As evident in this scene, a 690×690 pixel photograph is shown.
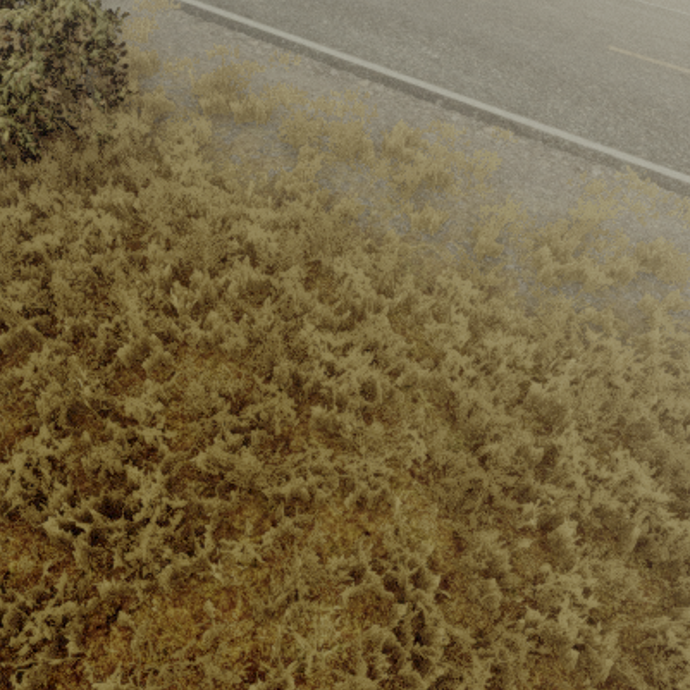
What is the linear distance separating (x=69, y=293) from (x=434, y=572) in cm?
456

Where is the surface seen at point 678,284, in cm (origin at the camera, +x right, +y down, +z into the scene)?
(421, -79, 766)

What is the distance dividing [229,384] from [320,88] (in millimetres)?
6308

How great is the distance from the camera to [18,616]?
13.2 feet

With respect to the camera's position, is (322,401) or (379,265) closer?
(322,401)

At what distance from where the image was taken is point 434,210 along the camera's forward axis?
7.39 m

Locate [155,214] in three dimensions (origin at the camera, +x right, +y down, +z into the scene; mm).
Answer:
(-2469, -1696, 6810)

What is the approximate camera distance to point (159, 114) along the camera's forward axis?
27.3 ft

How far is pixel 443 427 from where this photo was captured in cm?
567

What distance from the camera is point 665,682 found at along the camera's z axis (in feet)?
15.1

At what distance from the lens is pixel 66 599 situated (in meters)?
4.26

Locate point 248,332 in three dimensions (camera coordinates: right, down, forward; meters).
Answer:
(-1.00, -0.13, 5.49)

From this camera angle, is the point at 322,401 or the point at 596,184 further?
the point at 596,184

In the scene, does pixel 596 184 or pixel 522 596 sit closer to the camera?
pixel 522 596

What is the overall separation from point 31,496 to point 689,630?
5504 mm

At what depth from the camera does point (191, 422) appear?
213 inches

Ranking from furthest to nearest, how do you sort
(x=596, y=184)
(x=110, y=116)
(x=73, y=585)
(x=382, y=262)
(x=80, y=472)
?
(x=596, y=184)
(x=110, y=116)
(x=382, y=262)
(x=80, y=472)
(x=73, y=585)

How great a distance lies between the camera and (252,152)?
8.07m

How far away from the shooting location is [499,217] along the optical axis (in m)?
7.37

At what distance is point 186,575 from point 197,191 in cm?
472

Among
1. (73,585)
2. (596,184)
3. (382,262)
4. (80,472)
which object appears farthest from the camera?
(596,184)

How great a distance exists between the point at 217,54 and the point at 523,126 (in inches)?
216

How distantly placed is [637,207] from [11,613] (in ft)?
29.5
